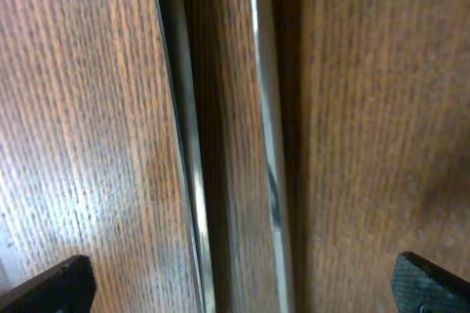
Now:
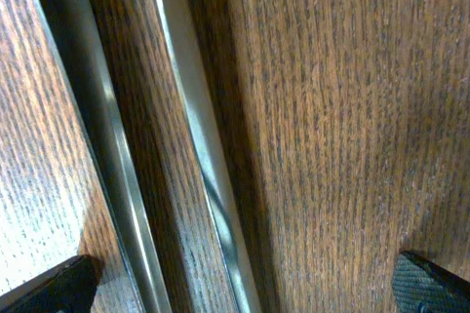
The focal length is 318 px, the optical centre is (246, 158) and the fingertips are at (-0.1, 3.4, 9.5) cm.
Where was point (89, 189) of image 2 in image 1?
[155, 142]
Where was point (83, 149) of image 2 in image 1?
[156, 107]
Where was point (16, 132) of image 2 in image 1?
[102, 86]
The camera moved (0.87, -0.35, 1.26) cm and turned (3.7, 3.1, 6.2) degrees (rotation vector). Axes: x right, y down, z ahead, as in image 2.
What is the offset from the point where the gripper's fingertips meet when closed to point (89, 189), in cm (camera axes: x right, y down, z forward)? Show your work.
In image 1: (155, 142)
Lens distortion: small
With the camera's turn undone = (155, 142) rotated by (-3.7, -3.1, -6.2) degrees = (136, 173)
Disparity in x = 136 - 89 = 47 px
Pixels from centre = 136 - 246 = -110 px
Depth = (focal length × move right - pixels from centre × move ahead) / disparity = (318 × 0.87 - (-110) × 1.26) / 47 = (276.66 - (-138.6)) / 47 = 415.26 / 47 = 8.8 cm
Right of the camera = (x - centre x) × depth / focal length = (89 - 246) × 8.8 / 318 = -4.3 cm
Down from the camera = (y - centre y) × depth / focal length = (189 - 158) × 8.8 / 318 = 0.9 cm
From the fingertips = (right, down, depth) - fingertips = (-4.3, 0.9, 8.8) - (-0.1, 3.4, 9.5) = (-4.2, -2.5, -0.7) cm
Would the fingertips close on that exact spot? no
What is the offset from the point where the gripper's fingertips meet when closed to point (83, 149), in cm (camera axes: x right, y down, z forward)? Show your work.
In image 1: (156, 107)
Lens distortion: small
With the camera's turn undone = (156, 107) rotated by (-3.7, -3.1, -6.2) degrees = (134, 138)
Disparity in x = 134 - 83 = 51 px
Pixels from centre = 134 - 246 = -112 px
Depth = (focal length × move right - pixels from centre × move ahead) / disparity = (318 × 0.87 - (-112) × 1.26) / 51 = (276.66 - (-141.12)) / 51 = 417.78 / 51 = 8.2 cm
Right of the camera = (x - centre x) × depth / focal length = (83 - 246) × 8.2 / 318 = -4.2 cm
Down from the camera = (y - centre y) × depth / focal length = (149 - 158) × 8.2 / 318 = -0.2 cm
From the fingertips = (right, down, depth) - fingertips = (-4.2, -0.2, 8.2) - (-0.1, 3.4, 9.5) = (-4.1, -3.6, -1.3) cm
Would the fingertips close on that exact spot? no
